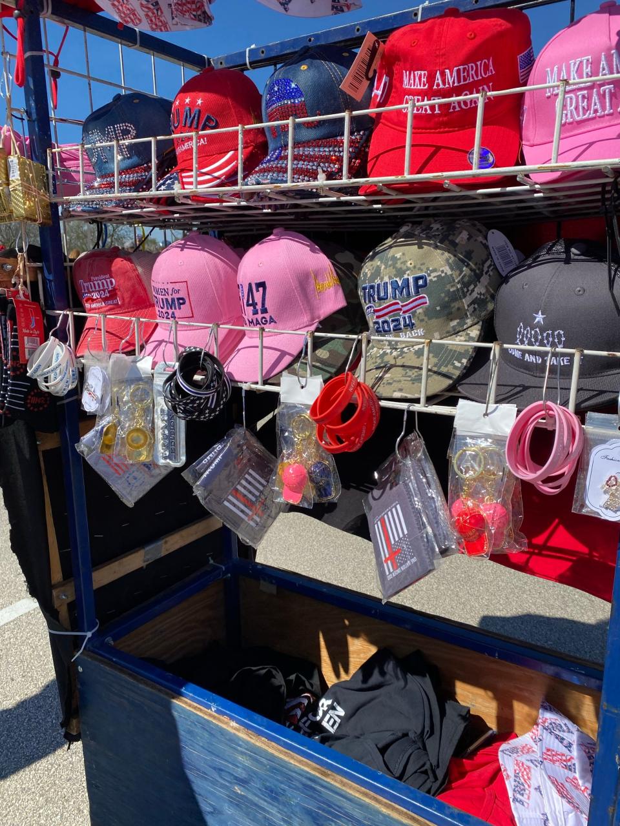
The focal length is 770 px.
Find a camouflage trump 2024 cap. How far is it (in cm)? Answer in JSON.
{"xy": [425, 304], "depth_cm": 85.4}
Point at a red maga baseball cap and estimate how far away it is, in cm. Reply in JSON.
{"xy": [449, 74], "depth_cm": 78.4}
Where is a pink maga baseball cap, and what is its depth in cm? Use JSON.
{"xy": [281, 301], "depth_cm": 92.6}
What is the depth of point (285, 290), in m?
0.921
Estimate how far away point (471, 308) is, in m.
0.856
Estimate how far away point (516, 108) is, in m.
0.783
